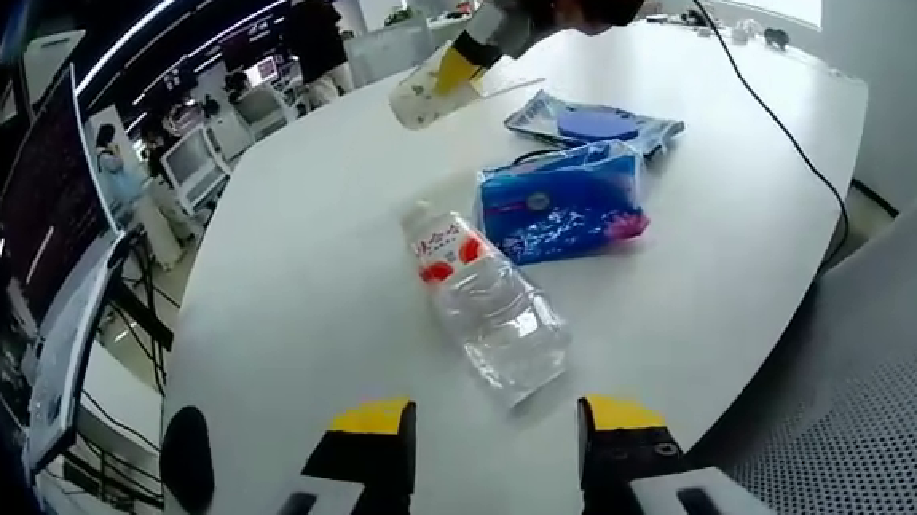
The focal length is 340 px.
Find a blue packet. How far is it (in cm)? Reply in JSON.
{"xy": [562, 204], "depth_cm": 26.6}
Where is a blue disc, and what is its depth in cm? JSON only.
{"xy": [579, 125], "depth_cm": 39.5}
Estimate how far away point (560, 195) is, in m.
0.266
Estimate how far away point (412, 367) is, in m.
0.213
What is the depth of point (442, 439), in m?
0.174
